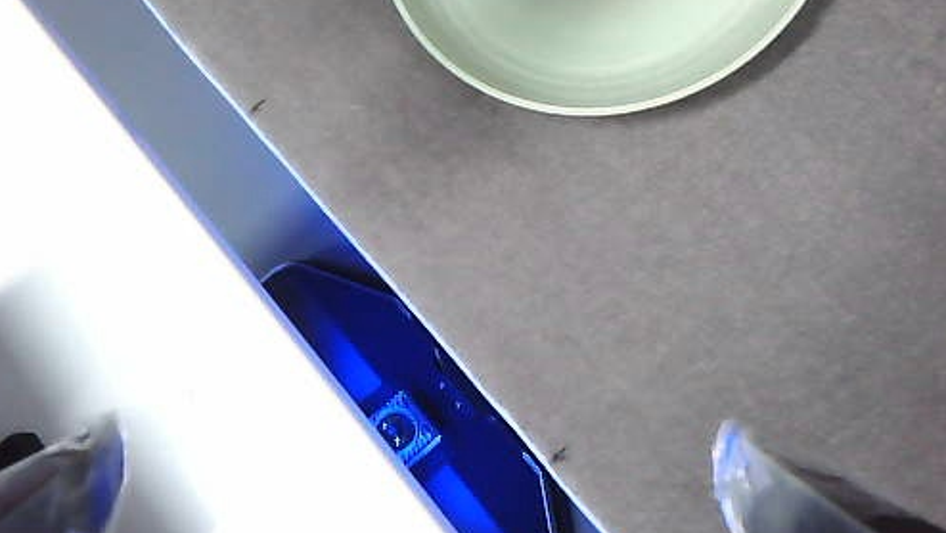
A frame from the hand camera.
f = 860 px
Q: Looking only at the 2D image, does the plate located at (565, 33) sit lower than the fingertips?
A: No.
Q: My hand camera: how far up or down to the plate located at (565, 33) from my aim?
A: Up by 1.3 inches.
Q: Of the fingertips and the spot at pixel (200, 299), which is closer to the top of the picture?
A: The spot at pixel (200, 299).
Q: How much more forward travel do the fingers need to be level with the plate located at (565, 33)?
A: 11.7 inches.
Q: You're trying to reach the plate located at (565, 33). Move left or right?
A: Right.
